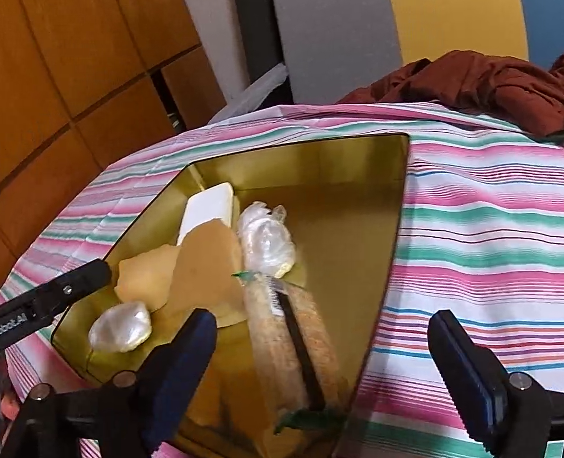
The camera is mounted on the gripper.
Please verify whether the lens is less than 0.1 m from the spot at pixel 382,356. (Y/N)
N.

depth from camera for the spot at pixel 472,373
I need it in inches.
2.8 in from the camera.

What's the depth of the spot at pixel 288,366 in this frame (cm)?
It's 15.0 cm away.

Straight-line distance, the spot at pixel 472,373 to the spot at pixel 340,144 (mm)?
approx 262 mm

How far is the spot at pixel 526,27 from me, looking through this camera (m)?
Roughly 0.566 m.

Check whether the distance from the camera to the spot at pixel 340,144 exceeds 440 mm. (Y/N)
N.

